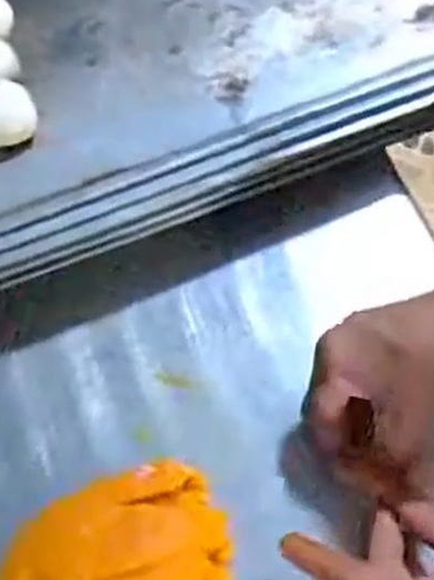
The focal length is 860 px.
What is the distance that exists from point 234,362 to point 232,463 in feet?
0.20

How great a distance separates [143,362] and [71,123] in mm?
157

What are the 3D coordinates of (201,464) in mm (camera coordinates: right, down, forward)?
(-9, 105, 530)

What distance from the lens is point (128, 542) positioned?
18.26 inches

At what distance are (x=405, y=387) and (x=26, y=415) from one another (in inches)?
9.40

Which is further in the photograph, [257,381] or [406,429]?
[257,381]

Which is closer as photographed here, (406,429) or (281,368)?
(406,429)

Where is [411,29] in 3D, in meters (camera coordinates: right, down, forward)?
(0.124, -0.166, 0.533)

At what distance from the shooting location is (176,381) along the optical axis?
544 mm

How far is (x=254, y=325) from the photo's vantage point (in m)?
0.55

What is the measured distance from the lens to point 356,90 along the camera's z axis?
1.698 ft

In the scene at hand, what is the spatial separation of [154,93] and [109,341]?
16.0 cm

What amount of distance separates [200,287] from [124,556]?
0.559ft

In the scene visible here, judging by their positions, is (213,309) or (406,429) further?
(213,309)

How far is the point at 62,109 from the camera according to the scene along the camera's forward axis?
1.735ft

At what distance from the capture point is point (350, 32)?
53.6 cm

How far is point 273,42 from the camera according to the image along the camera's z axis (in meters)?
0.54

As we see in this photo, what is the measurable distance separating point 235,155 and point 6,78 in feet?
0.49

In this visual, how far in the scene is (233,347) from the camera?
54.3 cm

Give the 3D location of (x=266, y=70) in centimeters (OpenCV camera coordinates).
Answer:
(3.1, -13.9, 53.1)

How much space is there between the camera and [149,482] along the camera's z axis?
485 millimetres
